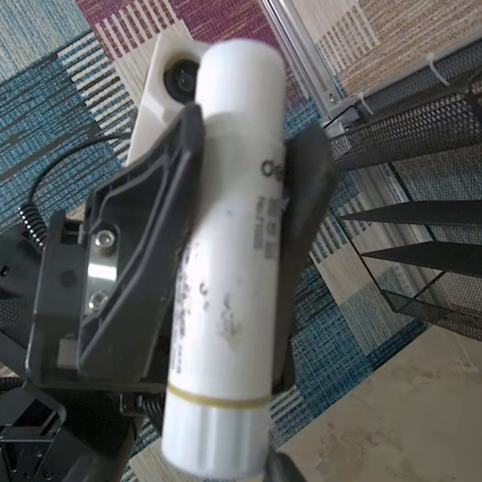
- Judging by the image, how wide do you think the white cylindrical tube is in inches? Number only.
= 0.9
- what depth is the white cylindrical tube at
Report lengths in inches. Number only.
= 3.3
- real length of the white cylindrical tube in inches? Number only.
= 3.6
